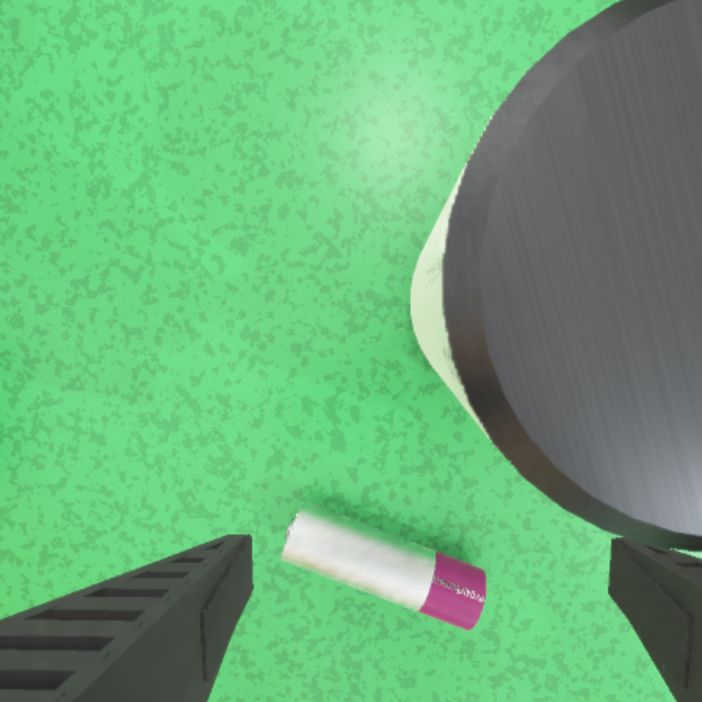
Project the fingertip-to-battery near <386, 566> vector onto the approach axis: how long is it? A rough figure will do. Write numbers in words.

Four centimetres.

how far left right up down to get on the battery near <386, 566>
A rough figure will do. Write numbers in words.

Left: one centimetre / down: three centimetres.

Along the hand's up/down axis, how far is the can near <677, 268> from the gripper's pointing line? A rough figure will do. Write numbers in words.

Up: six centimetres.

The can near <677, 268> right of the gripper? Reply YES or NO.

YES.

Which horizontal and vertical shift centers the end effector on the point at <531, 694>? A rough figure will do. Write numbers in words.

Right: five centimetres / down: nine centimetres.

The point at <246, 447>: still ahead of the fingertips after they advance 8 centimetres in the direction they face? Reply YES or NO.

NO.

